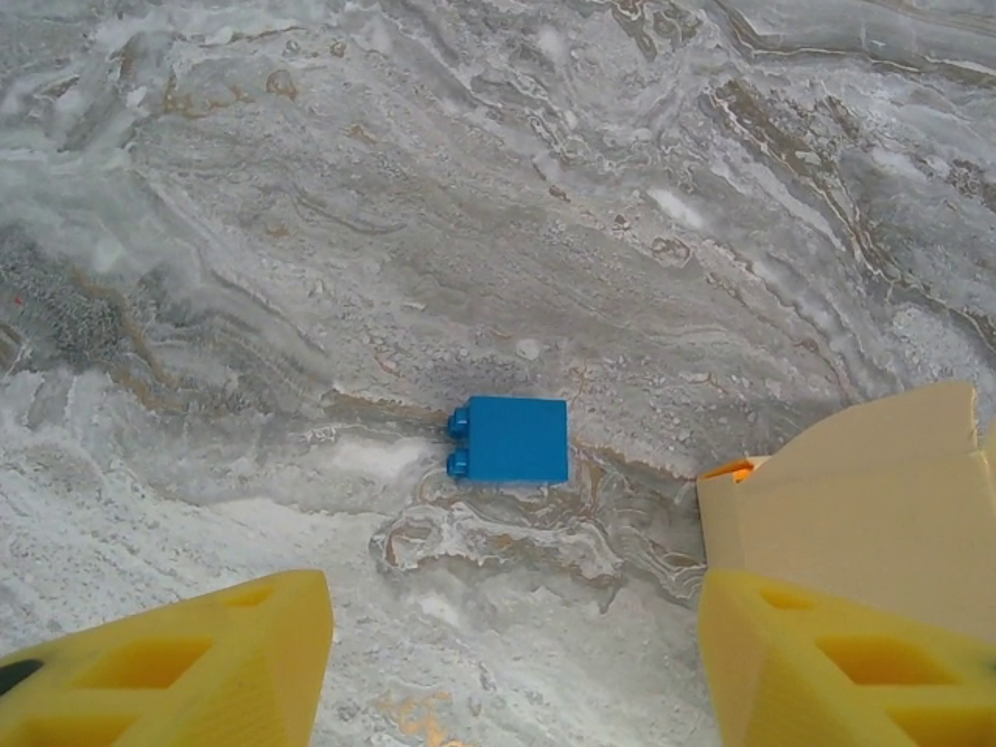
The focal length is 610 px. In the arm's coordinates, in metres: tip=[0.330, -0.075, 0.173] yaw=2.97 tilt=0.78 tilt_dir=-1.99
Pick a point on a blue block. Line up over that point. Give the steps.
Blue block: pixel (509, 436)
Going straight down, the gripper lands at: (418, 582)
Error right in the image ≈ 0.029 m
Error up in the image ≈ 0.053 m
Image right, in the arm's axes = (cos(yaw), sin(yaw)) = (cos(2.97), sin(2.97)) = (-0.985, 0.171)
Image up, in the arm's axes = (-sin(yaw), cos(yaw)) = (-0.171, -0.985)
Move = error right × image right + error up × image up = 0.029 × (-0.985, 0.171) + 0.053 × (-0.171, -0.985) = (-0.038, -0.047) m
New position = tip + move = (0.330, -0.075) + (-0.038, -0.047) = (0.292, -0.122) m
Length of the move = √((-0.038)² + (-0.047)²) = 0.060 m
Lined up to begin with (within 0.02 m)? 0.060 ≥ 0.02, so no
